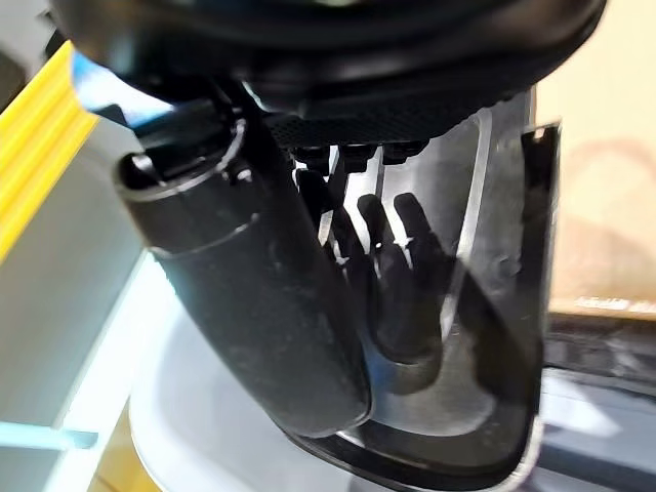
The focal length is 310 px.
Between the surface at [268, 27] and the surface at [442, 220], how much farther out is the latter?
Options: 17.2 centimeters | 9.0 centimeters
Answer:
9.0 centimeters
How far does the camera sit from the surface at [575, 48]?
Options: 13.0 centimeters | 21.6 centimeters | 7.8 centimeters | 4.7 centimeters
Answer:
4.7 centimeters
Give me the range from the camera to the surface at [379, 306].
Options: 12.7 centimeters | 4.5 centimeters | 9.0 centimeters | 6.4 centimeters
Answer:
12.7 centimeters
What's the distance to the surface at [371, 60] from the camera position?
Options: 7.2 centimeters | 4.5 centimeters
Answer:
4.5 centimeters
Is the surface at [350, 291] out past 8 centimeters from the camera?
Options: Yes | No
Answer:
Yes
how far away is the surface at [575, 48] from the surface at [268, 27]
Options: 20.2 centimeters | 12.4 centimeters | 4.6 centimeters | 7.6 centimeters
Answer:
4.6 centimeters
Distance of the surface at [516, 234] from the lens?
Options: 117.6 centimeters | 54.0 centimeters | 11.4 centimeters | 24.8 centimeters
Answer:
11.4 centimeters
